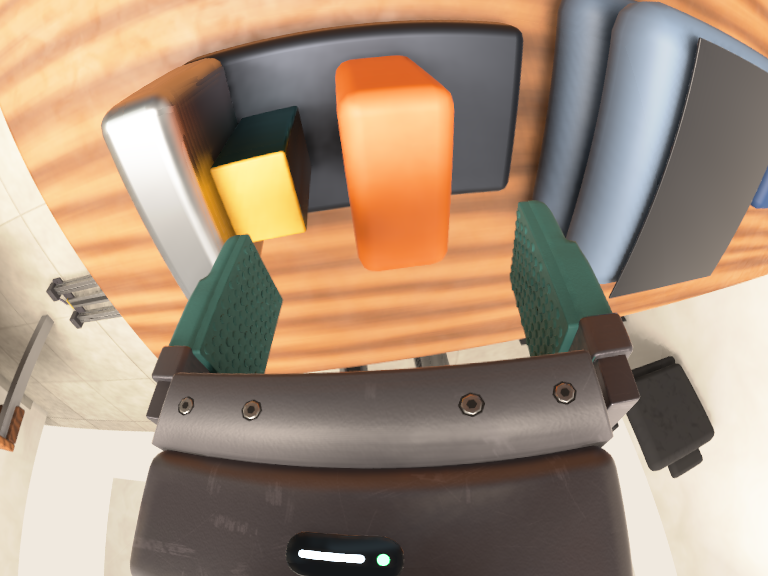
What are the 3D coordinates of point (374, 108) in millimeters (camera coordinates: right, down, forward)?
(-4, -70, 128)

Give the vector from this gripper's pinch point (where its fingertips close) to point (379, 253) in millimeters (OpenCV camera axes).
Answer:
(-3, -6, 50)

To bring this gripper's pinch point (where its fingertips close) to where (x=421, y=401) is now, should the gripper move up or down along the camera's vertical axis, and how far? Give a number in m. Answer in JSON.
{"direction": "down", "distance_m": 0.033}

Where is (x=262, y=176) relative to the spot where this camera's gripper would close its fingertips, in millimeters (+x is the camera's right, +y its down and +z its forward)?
(-60, -42, 31)

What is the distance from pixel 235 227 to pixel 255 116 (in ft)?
0.27

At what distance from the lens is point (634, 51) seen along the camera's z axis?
5.55 inches

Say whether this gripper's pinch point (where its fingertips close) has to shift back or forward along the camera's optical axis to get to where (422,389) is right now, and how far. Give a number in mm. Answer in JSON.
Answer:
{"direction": "back", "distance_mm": 67}

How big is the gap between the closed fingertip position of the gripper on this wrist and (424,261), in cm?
6.3

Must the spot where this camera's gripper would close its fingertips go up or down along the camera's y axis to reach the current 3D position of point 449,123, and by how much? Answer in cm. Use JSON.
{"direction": "up", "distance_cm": 5.7}

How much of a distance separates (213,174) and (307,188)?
67 millimetres

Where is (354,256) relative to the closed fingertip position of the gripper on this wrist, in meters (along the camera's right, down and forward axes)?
(-0.030, -0.019, 0.219)

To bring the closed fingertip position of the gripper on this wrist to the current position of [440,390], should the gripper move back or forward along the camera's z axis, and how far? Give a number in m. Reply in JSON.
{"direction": "back", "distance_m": 0.067}

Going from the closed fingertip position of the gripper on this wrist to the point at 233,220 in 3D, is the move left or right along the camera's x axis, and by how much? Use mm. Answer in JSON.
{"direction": "left", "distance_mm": 81}

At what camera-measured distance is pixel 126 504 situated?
3239 mm

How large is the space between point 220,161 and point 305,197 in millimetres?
56

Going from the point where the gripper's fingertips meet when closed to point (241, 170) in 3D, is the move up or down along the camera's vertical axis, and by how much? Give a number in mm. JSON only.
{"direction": "up", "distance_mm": 45}

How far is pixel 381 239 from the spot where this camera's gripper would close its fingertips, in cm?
4.6

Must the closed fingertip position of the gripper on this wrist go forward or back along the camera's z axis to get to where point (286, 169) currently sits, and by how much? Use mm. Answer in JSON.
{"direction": "forward", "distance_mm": 30}

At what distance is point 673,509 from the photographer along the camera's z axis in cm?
126.4

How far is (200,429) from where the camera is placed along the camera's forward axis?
0.211 feet
